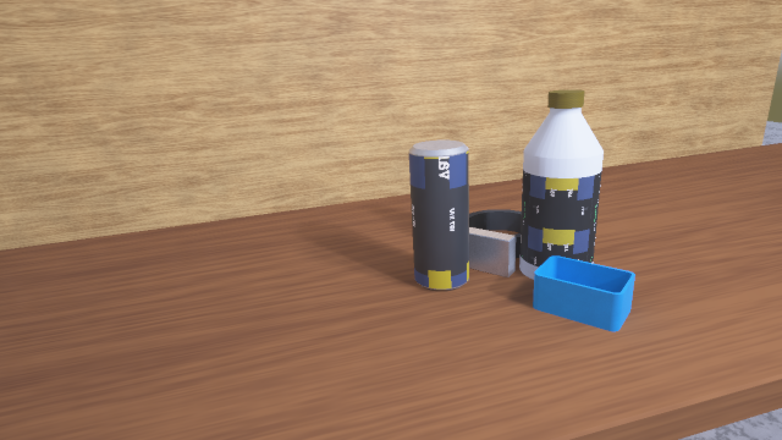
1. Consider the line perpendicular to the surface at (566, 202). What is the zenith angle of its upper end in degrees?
90
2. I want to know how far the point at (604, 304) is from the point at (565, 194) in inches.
4
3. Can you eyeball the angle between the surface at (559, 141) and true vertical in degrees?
32
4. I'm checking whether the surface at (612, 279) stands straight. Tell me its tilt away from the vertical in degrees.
0
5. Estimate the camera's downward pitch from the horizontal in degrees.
20
